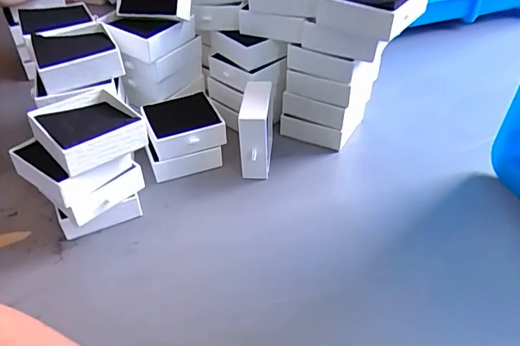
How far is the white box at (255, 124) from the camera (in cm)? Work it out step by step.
Opposite edges: (253, 81), (255, 179)
True span ≈ 12.4 cm
Apparent span = √((255 − 253)² + (179 − 81)²) = 98 px
Focal length ≈ 440 px
Depth = focal length × true span ÷ apparent span = 440 × 12.4 ÷ 98 = 55.7 cm
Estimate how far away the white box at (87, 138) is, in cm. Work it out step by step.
Opposite edges: (45, 148), (135, 110)
True span ≈ 10.0 cm
Apparent span = √((135 − 45)² + (148 − 110)²) = 98 px
Depth = focal length × true span ÷ apparent span = 440 × 10.0 ÷ 98 = 44.9 cm
